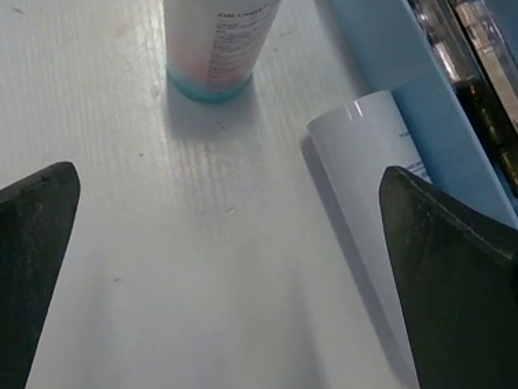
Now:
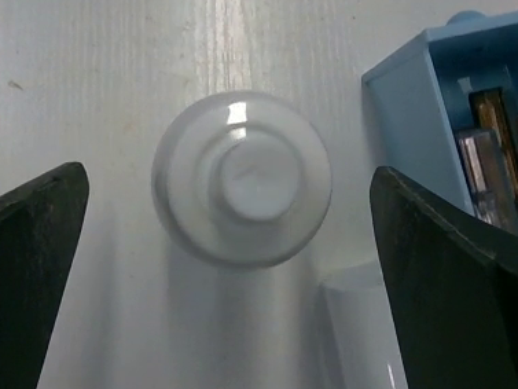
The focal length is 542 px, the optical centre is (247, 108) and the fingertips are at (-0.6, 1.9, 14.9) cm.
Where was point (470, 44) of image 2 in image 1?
out of view
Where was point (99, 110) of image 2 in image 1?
[93, 22]
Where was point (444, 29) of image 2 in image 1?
out of view
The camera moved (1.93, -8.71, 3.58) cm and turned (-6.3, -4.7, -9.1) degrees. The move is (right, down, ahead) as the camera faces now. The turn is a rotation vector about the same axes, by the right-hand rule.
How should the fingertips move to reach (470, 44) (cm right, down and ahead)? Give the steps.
Same point in image 1: out of view, so can't triangulate
Depth by eye ≈ 20.2 cm
Right of the camera = (x - centre x) × depth / focal length = (470 - 247) × 20.2 / 542 = 8.3 cm
Down from the camera = (y - centre y) × depth / focal length = (44 - 108) × 20.2 / 542 = -2.4 cm
Offset = (right, down, depth) - fingertips = (8.3, -2.4, 20.2) - (-0.6, 1.9, 14.9) = (8.9, -4.3, 5.3) cm
Is that point where the fingertips would close? no
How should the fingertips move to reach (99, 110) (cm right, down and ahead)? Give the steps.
Same point in image 1: (93, 22)
Lens distortion: small
With the camera's turn undone = (93, 22) rotated by (6.3, 4.7, 9.1) degrees = (157, -58)
Parallax in y = -58 - 110 = -168 px
Pixels from centre = -58 - 108 = -166 px
Depth = (focal length × move down - pixels from centre × move ahead) / parallax = (542 × (-8.71) - (-166) × 3.58) / (-168) = (-4720.82 - (-594.28)) / (-168) = -4126.54 / (-168) = 24.6 cm
Right of the camera = (x - centre x) × depth / focal length = (99 - 247) × 24.6 / 542 = -6.7 cm
Down from the camera = (y - centre y) × depth / focal length = (110 - 108) × 24.6 / 542 = 0.1 cm
Offset = (right, down, depth) - fingertips = (-6.7, 0.1, 24.6) - (-0.6, 1.9, 14.9) = (-6.1, -1.8, 9.7) cm
Is that point where the fingertips would close? no
